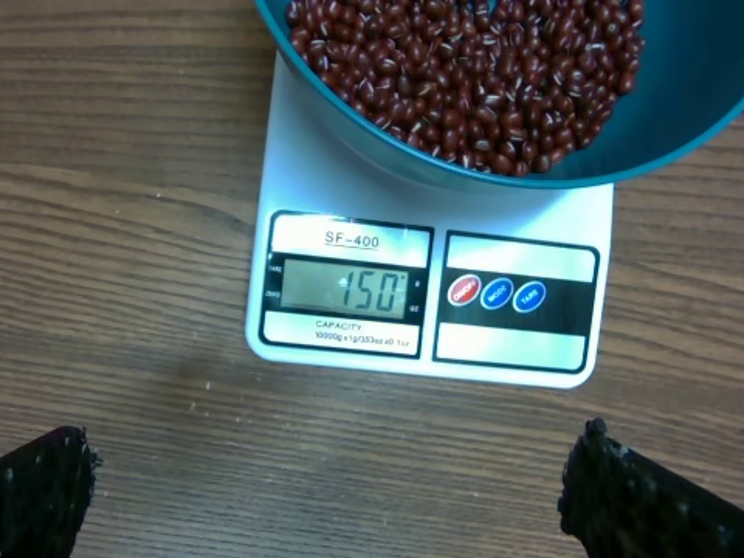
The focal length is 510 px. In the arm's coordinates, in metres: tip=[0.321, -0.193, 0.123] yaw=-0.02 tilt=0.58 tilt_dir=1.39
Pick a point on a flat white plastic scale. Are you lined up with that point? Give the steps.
Flat white plastic scale: pixel (352, 171)
Going straight down, the gripper lands at: (306, 390)
Gap right in the picture ≈ 0.017 m
Gap up in the picture ≈ 0.092 m
Picture right, in the arm's axes = (cos(yaw), sin(yaw)) = (cos(-0.02), sin(-0.02)) = (1.000, -0.020)
Picture up, in the arm's axes = (-sin(yaw), cos(yaw)) = (0.020, 1.000)
Move = gap right × picture right + gap up × picture up = 0.017 × (1.000, -0.020) + 0.092 × (0.020, 1.000) = (0.019, 0.092) m
New position = tip + move = (0.321, -0.193) + (0.019, 0.092) = (0.340, -0.101) m
Length of the move = √(0.019² + 0.092²) = 0.094 m
Lined up (within 0.02 m)? 0.094 ≥ 0.02, so no
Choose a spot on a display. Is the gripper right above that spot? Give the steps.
Display: pixel (355, 287)
Going straight down, the gripper lands at: (306, 390)
Gap right in the picture ≈ 0.019 m
Gap up in the picture ≈ 0.044 m
Picture right, in the arm's axes = (cos(yaw), sin(yaw)) = (cos(-0.02), sin(-0.02)) = (1.000, -0.020)
Picture up, in the arm's axes = (-sin(yaw), cos(yaw)) = (0.020, 1.000)
Move = gap right × picture right + gap up × picture up = 0.019 × (1.000, -0.020) + 0.044 × (0.020, 1.000) = (0.020, 0.044) m
New position = tip + move = (0.321, -0.193) + (0.020, 0.044) = (0.341, -0.149) m
Length of the move = √(0.020² + 0.044²) = 0.048 m
Lined up (within 0.02 m)? 0.048 ≥ 0.02, so no
